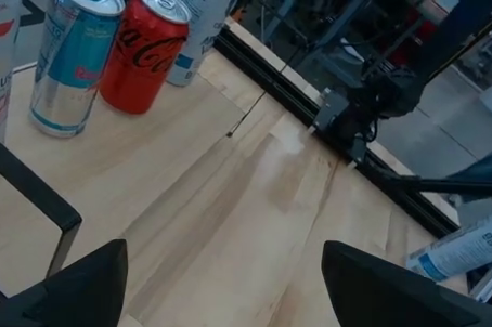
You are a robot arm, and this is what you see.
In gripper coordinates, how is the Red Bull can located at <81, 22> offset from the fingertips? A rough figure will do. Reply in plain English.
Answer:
0.10 metres to the left, 0.09 metres up and 0.18 metres forward in the hand's frame.
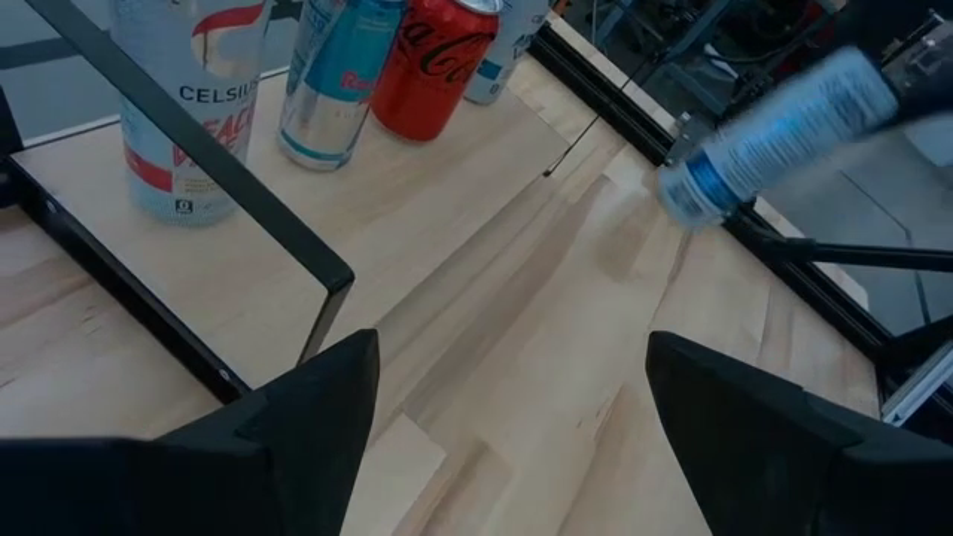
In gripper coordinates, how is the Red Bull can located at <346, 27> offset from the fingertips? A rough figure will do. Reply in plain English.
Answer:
0.08 metres to the left, 0.09 metres up and 0.19 metres forward in the hand's frame.
